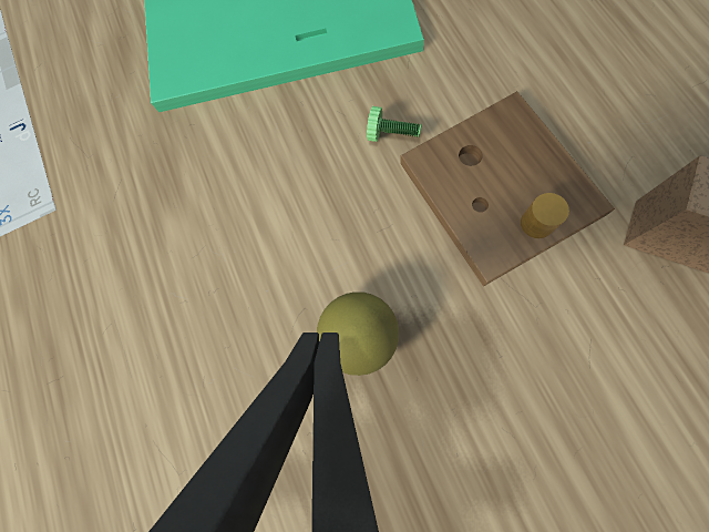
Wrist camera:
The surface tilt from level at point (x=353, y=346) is 23°.
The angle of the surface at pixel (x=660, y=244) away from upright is 0°.
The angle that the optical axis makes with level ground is 74°.
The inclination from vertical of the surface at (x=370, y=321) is 66°.
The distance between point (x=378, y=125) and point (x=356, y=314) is 5 inches.
